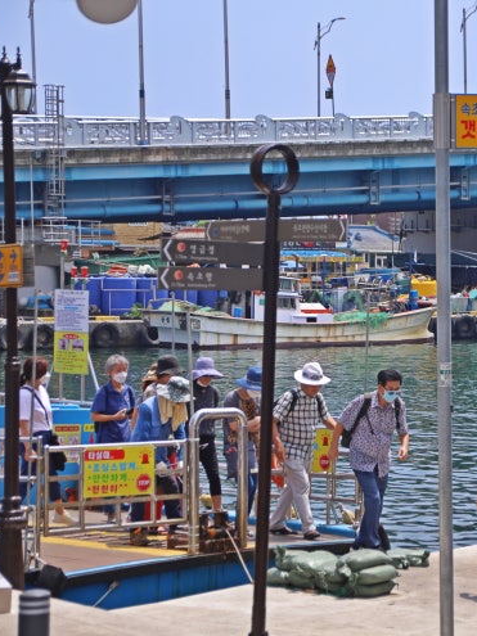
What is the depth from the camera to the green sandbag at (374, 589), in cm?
1296.1
